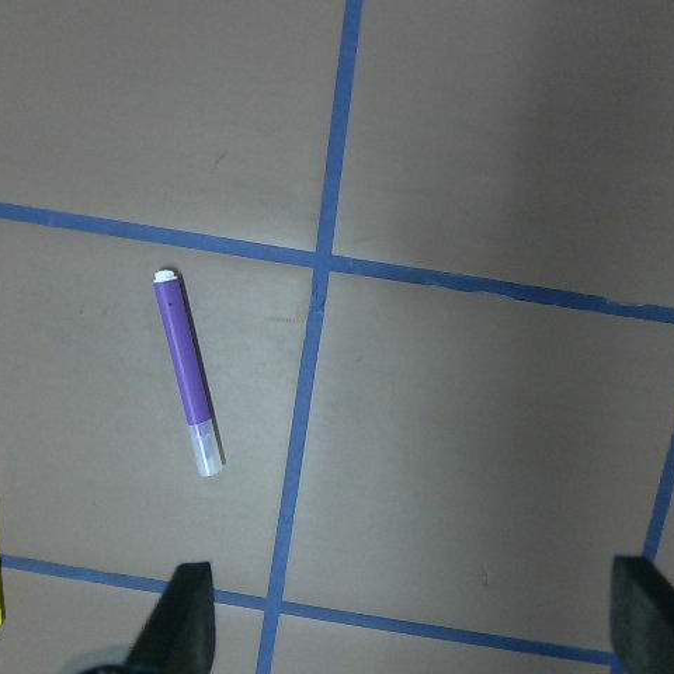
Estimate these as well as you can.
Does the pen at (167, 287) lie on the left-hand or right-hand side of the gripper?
left
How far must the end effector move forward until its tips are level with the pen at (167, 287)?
about 246 mm
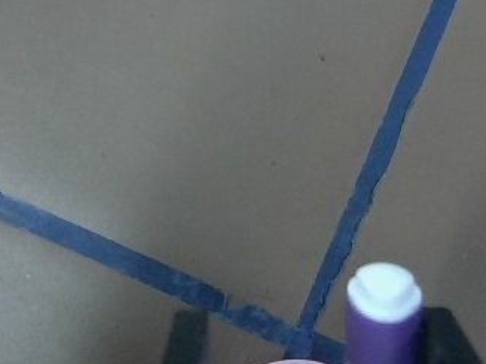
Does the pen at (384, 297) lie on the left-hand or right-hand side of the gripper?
right
